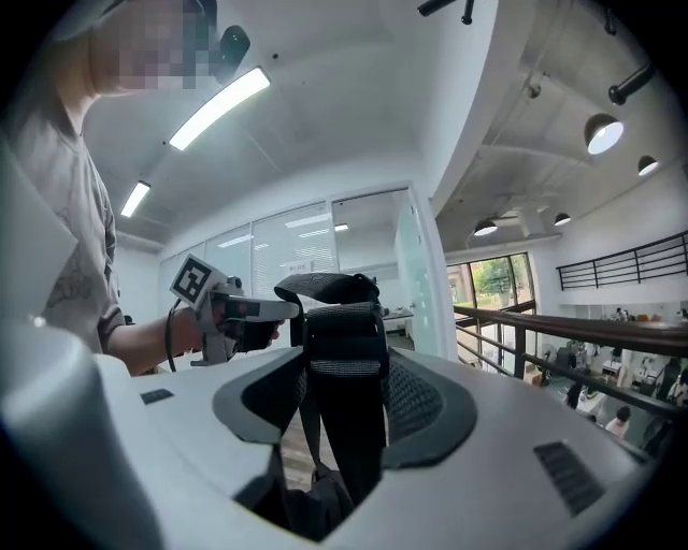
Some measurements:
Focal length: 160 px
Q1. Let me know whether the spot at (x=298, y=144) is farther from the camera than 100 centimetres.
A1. yes

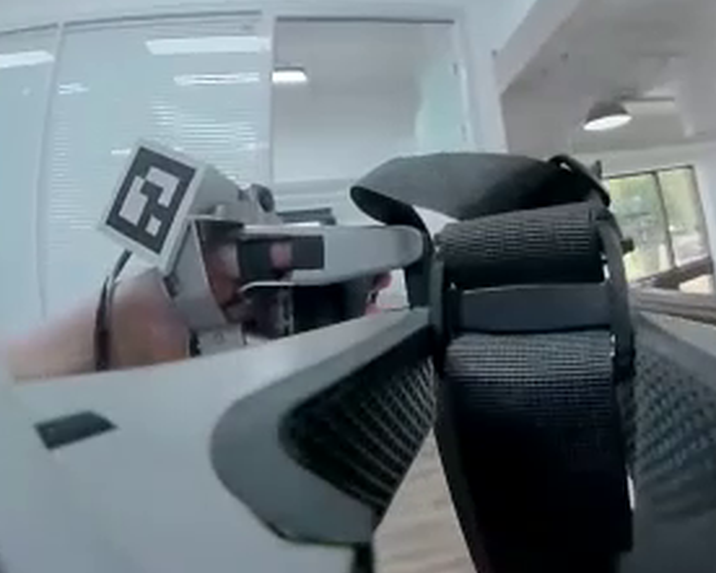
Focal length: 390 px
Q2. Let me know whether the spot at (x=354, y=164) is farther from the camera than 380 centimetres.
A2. no

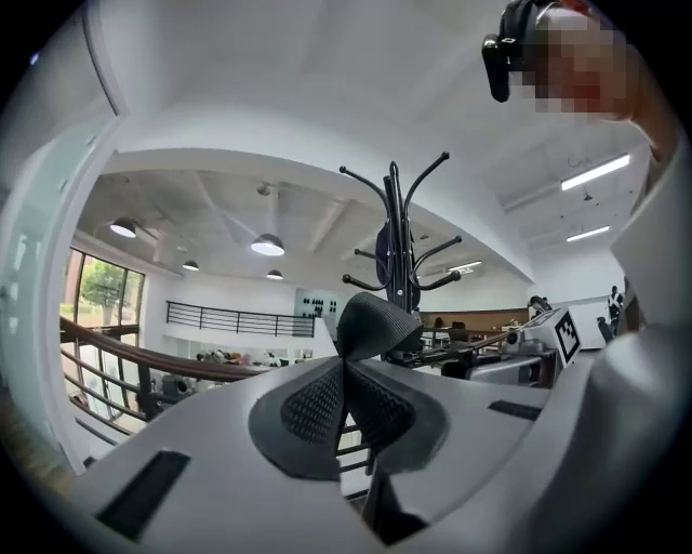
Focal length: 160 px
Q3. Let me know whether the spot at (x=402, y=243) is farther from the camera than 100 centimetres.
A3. no

